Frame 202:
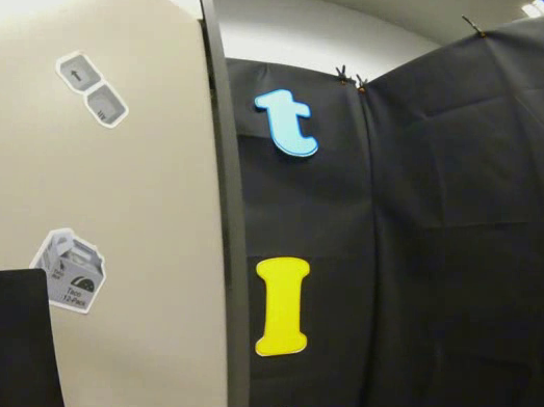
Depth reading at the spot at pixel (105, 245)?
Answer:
24.9 cm
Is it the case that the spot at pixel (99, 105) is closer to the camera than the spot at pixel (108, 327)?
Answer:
no
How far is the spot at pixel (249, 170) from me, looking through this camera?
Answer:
103.8 cm
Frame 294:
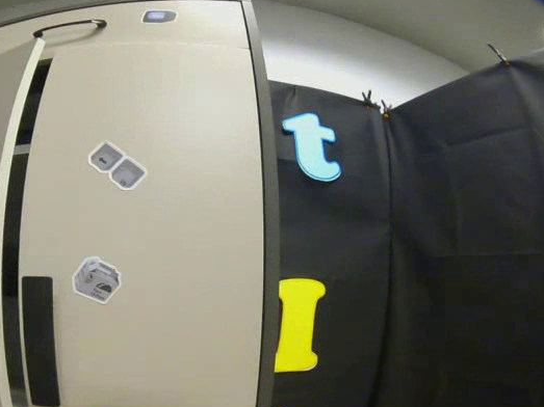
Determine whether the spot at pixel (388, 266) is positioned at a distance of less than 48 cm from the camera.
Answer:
no
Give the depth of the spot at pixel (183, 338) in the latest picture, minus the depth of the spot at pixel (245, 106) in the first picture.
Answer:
-81.6 cm
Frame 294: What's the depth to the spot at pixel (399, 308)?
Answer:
106.3 cm
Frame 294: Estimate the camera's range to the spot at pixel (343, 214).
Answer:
115.2 cm
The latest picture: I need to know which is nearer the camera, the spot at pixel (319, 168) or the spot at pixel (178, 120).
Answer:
the spot at pixel (178, 120)
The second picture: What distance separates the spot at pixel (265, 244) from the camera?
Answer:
34.3 cm
